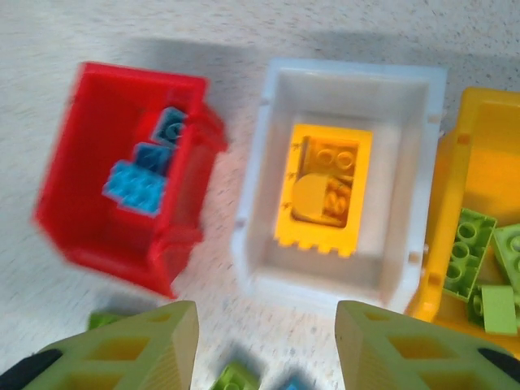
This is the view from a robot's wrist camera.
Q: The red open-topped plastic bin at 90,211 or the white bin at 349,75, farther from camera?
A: the red open-topped plastic bin
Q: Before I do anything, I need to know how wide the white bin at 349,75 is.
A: 119 millimeters
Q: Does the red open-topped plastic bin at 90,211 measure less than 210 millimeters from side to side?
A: yes
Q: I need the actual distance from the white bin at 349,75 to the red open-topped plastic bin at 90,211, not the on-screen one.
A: 259 millimeters
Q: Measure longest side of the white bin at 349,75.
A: 182 millimeters
